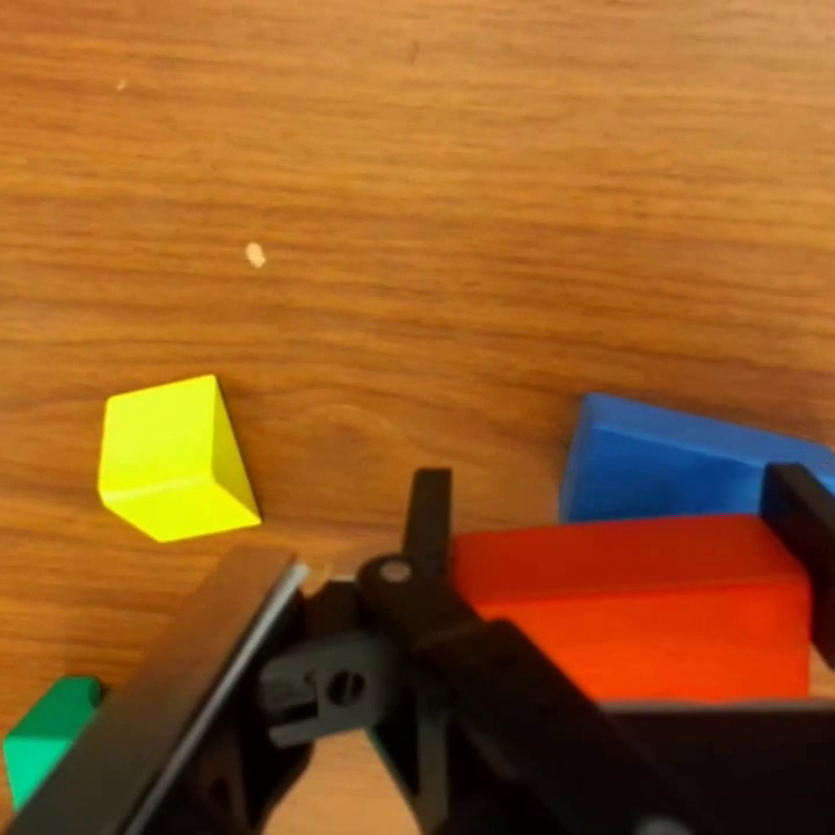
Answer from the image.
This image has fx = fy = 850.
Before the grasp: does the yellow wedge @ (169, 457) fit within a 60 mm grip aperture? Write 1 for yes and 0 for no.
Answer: 1
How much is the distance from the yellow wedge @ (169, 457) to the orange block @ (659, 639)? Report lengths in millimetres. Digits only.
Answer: 122
